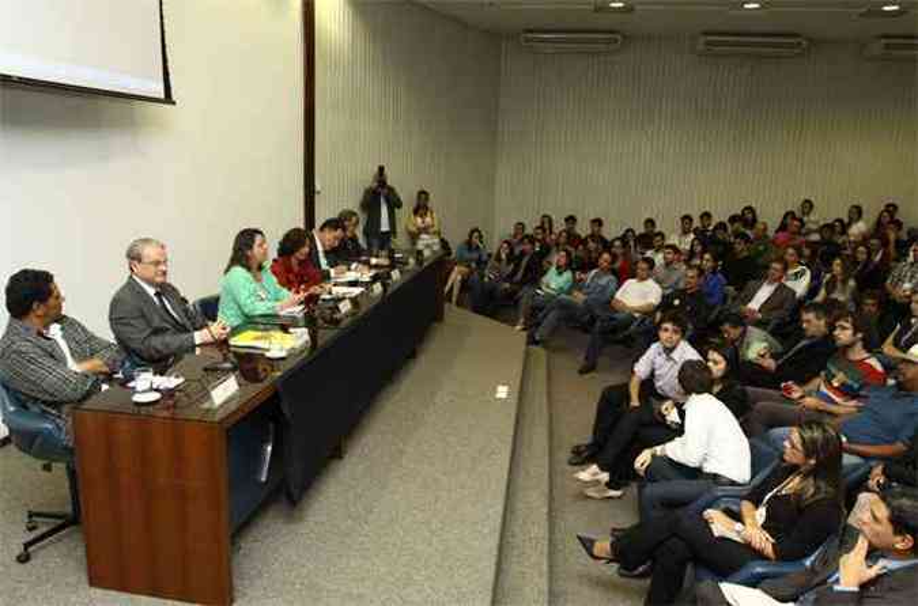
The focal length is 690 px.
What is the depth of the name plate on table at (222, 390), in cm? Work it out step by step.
Opposite edges: (205, 404), (237, 378)
Actual span ≈ 13.9 cm
Span in pixels = √((237 - 205)² + (404 - 378)²) = 41 px
Distance from the camera = focal length × actual span / span in pixels = 690 × 13.9 / 41 = 233.9 cm
